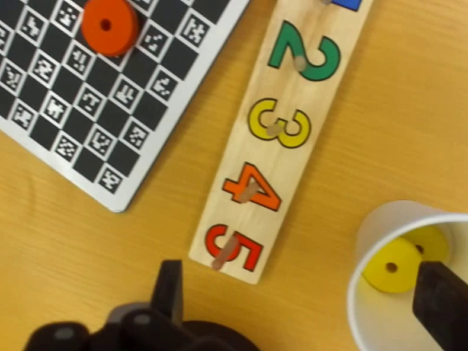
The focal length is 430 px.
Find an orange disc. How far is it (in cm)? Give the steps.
Position in the image: (110, 19)
Opposite edges: (81, 28), (138, 28)
Size in pixels = 138 - 81 = 57 px
Physical size ≈ 3.8 cm
Distance = focal length * physical size / size in pixels = 430 * 3.8 / 57 = 28.7 cm
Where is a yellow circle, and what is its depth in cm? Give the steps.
Position in the image: (391, 268)
Opposite edges: (376, 288), (416, 248)
Size in pixels = sqrt((416 - 376)^2 + (288 - 248)^2) = 57 px
Physical size ≈ 3.7 cm
Distance = focal length * physical size / size in pixels = 430 * 3.7 / 57 = 27.9 cm
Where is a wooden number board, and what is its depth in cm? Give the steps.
Position in the image: (315, 25)
Opposite edges: (238, 112), (315, 143)
Size in pixels = sqrt((315 - 238)^2 + (143 - 112)^2) = 83 px
Physical size ≈ 5.4 cm
Distance = focal length * physical size / size in pixels = 430 * 5.4 / 83 = 28.0 cm
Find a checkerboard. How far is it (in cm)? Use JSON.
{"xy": [89, 107], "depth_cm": 30.9}
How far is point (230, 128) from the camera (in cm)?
30.2
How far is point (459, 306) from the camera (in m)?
0.130
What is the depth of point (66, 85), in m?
0.308
